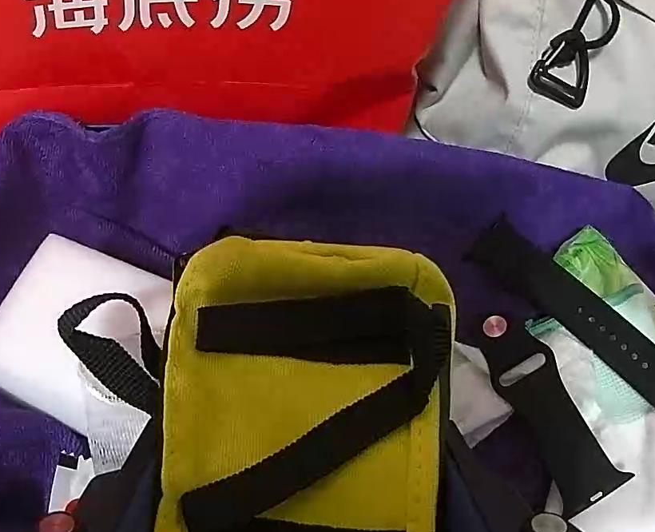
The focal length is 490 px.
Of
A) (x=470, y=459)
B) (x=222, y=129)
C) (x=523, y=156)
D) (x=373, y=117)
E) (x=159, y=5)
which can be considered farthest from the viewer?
(x=523, y=156)

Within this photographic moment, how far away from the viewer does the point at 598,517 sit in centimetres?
13.9

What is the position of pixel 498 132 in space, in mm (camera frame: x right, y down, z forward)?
(88, -69, 235)

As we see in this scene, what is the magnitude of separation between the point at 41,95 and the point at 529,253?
222mm

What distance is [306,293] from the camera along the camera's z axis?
0.114 m

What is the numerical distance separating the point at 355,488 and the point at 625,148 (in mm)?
244

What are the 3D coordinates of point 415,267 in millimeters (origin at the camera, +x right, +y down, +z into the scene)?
(21, 0, 114)

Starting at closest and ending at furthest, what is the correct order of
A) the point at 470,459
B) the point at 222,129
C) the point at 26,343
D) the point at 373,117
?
1. the point at 470,459
2. the point at 26,343
3. the point at 222,129
4. the point at 373,117

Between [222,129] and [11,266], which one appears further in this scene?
[222,129]

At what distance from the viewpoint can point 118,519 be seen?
7.1 cm

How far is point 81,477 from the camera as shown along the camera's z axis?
4.47 inches

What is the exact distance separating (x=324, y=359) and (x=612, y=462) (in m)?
0.127

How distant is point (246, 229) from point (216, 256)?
0.080 meters

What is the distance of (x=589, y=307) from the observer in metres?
0.192

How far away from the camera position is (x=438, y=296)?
0.114 metres

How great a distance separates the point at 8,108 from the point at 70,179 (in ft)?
0.149

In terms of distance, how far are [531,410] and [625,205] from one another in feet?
0.488

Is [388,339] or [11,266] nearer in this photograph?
[388,339]

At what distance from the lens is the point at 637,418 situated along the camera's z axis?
0.532 ft

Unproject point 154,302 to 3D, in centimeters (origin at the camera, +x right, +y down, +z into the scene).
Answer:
(-5.0, 1.0, 13.6)

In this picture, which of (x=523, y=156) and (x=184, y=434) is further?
(x=523, y=156)

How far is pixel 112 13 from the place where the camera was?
146mm

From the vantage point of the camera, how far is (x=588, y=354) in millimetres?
181
